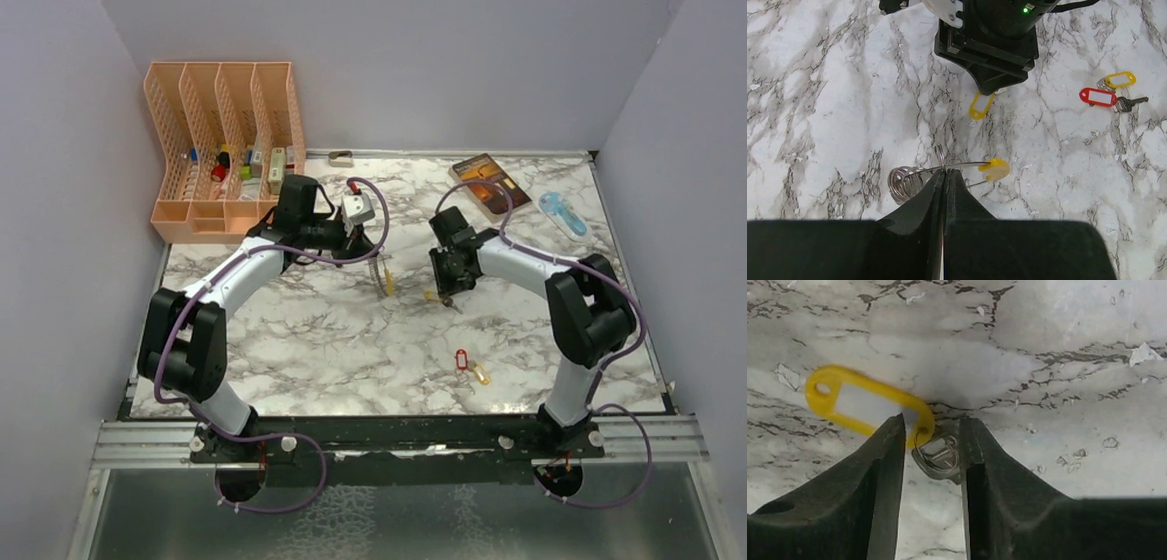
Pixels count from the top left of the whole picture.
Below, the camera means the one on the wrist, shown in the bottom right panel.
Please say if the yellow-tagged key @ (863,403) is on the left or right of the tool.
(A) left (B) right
(A) left
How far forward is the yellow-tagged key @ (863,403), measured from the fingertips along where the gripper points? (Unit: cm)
1.0 centimeters.
